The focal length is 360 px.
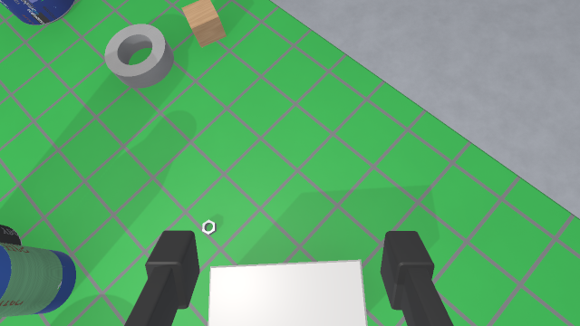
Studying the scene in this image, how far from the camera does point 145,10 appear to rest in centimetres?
35.4

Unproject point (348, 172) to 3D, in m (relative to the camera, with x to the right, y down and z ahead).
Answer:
(0.045, 0.007, 0.280)

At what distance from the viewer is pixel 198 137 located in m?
0.302

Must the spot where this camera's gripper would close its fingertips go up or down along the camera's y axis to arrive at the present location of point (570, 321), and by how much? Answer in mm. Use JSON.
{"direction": "down", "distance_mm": 75}

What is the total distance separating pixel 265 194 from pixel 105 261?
13.2 centimetres

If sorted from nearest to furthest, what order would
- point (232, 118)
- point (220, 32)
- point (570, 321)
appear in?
point (570, 321) < point (232, 118) < point (220, 32)

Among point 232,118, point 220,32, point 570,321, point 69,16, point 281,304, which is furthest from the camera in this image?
point 69,16

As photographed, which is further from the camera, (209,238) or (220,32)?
(220,32)

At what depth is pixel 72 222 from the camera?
28.8 centimetres

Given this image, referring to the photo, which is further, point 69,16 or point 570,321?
point 69,16

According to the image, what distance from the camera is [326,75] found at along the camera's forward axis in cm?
31.0

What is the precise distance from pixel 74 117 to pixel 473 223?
13.37 inches

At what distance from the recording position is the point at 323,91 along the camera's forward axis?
305 millimetres

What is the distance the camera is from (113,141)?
0.309 meters

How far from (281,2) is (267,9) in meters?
1.181

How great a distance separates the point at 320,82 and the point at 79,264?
0.240m

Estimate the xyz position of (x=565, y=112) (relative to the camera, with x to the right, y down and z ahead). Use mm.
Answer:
(881, -164, 1155)

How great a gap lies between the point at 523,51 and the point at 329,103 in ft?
4.131

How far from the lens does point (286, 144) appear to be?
0.960ft

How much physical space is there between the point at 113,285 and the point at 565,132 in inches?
52.44

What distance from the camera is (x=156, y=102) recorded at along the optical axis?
318 millimetres

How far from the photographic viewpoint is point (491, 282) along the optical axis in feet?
0.800

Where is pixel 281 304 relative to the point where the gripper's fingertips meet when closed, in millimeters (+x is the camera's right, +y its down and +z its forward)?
(-4, 53, 93)

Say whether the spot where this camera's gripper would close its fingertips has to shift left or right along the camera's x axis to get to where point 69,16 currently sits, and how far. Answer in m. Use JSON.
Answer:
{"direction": "left", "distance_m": 0.221}

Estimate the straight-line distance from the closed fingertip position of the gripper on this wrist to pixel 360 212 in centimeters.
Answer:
16.6

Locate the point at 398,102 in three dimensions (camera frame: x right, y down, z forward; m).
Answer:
(0.089, -0.049, 0.295)
